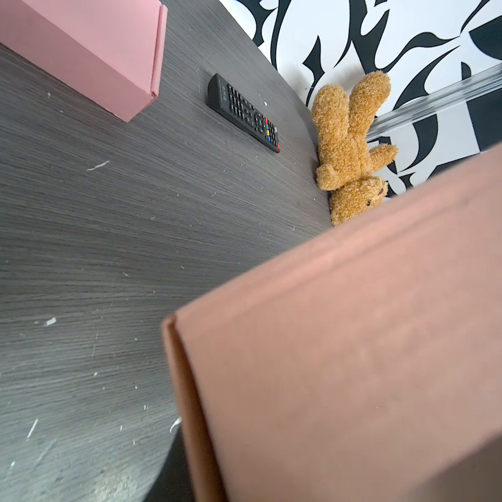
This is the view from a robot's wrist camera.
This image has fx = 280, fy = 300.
the pink box at (95,42) from gripper fingertips (inches) ... 9
